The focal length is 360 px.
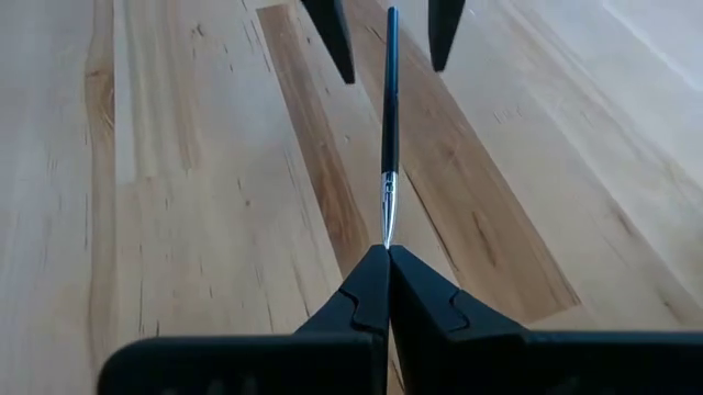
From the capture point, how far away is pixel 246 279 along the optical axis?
14.3 centimetres

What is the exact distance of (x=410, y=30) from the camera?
0.223m

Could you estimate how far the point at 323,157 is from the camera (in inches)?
6.84

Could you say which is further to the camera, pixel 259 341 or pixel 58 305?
pixel 58 305

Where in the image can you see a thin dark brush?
(391,110)

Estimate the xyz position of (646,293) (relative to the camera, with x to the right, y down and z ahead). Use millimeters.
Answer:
(116, 39, 143)

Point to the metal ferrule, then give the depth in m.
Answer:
(387, 209), 0.133 m

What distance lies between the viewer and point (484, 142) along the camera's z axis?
7.08 inches

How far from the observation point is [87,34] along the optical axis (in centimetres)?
21.6

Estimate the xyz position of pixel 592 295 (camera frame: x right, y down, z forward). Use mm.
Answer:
(94, 39, 142)

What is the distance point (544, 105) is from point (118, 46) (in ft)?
0.820

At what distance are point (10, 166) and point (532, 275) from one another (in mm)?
244

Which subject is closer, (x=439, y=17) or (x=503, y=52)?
(x=439, y=17)

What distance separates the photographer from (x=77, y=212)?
157 mm

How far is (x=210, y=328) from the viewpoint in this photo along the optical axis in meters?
0.134

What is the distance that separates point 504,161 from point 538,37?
0.340 ft

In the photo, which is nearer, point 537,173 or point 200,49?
point 537,173

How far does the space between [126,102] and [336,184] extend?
12.5 centimetres

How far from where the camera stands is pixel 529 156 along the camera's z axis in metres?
0.176
